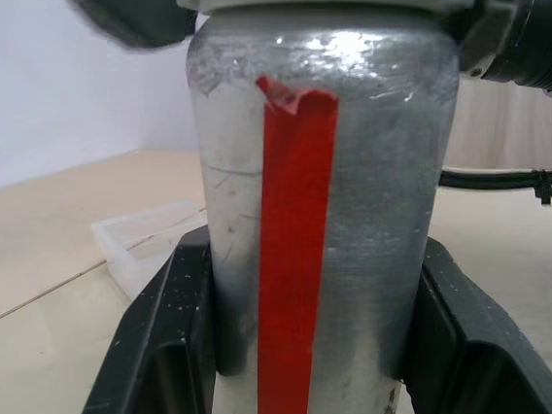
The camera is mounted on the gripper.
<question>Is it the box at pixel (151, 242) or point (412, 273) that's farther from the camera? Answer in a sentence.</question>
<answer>The box at pixel (151, 242) sits farther back.</answer>
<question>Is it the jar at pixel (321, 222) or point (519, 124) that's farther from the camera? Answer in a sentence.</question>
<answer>Point (519, 124) sits farther back.</answer>
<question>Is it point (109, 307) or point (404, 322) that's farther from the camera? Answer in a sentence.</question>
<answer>Point (109, 307) sits farther back.</answer>
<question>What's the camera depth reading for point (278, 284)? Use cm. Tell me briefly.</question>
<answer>6.1 cm or so.</answer>
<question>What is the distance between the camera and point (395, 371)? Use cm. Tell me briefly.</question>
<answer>Roughly 7.3 cm from the viewpoint.</answer>
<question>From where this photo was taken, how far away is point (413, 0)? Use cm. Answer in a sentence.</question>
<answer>It's roughly 5.5 cm from the lens.</answer>
